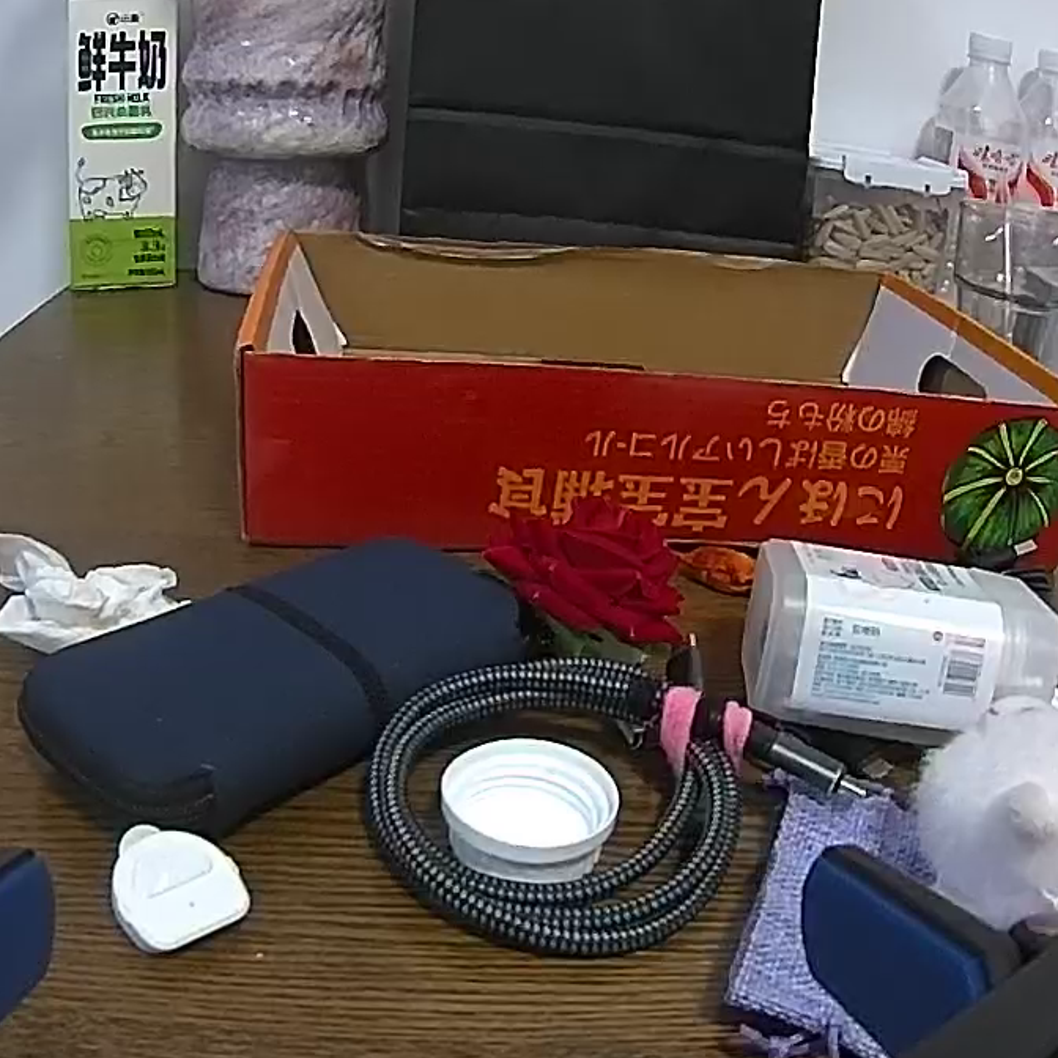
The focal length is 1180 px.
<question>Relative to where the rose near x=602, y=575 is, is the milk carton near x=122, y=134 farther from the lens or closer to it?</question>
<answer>farther</answer>
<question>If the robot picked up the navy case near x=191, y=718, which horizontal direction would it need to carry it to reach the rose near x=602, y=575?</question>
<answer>right</answer>
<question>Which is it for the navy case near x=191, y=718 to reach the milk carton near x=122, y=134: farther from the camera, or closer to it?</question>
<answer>farther</answer>
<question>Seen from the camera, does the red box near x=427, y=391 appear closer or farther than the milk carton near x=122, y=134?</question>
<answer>closer</answer>
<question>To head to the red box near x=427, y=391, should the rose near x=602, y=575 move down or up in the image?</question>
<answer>up</answer>
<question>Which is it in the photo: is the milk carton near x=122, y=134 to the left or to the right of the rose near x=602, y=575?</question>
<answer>left</answer>
